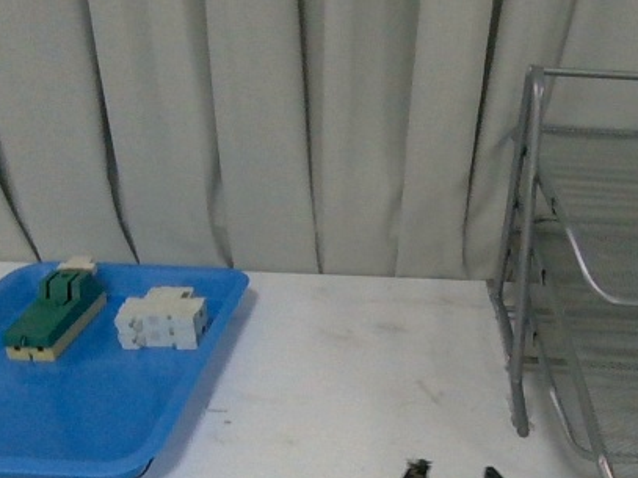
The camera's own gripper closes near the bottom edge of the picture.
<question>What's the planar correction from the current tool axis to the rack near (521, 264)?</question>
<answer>10.3 cm right, 14.0 cm down</answer>
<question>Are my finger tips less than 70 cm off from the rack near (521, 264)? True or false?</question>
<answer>true</answer>
